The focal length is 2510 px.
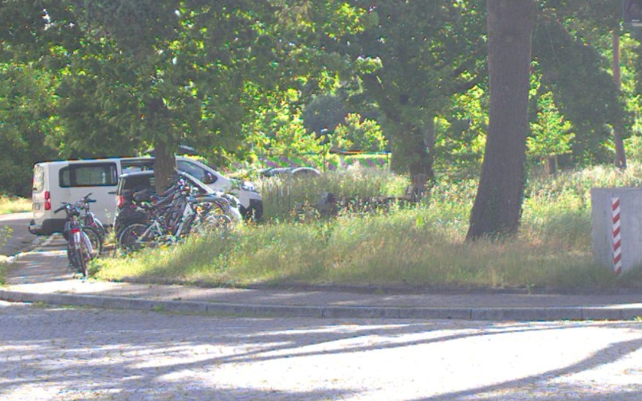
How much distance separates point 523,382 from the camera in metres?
16.9

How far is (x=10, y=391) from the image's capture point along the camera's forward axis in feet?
55.8

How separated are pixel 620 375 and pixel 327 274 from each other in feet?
40.7

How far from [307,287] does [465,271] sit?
1.92m

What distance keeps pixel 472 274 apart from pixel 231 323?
4530 mm

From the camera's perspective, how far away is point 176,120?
46.7m

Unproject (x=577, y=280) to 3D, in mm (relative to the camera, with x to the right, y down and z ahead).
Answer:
(2748, 851, 26843)

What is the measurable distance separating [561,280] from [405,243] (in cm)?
563

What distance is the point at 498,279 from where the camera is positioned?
27472 millimetres

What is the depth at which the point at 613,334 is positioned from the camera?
20.3m

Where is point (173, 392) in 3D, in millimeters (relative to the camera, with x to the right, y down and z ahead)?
(-987, 1282, 16835)

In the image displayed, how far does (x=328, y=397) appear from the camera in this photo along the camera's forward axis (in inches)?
635

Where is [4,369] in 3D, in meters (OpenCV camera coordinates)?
(-2.39, 1.26, 18.91)

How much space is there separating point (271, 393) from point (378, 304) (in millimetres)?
9729

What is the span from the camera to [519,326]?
2245 cm

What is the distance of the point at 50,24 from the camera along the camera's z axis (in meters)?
46.6

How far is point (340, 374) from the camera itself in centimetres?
1777
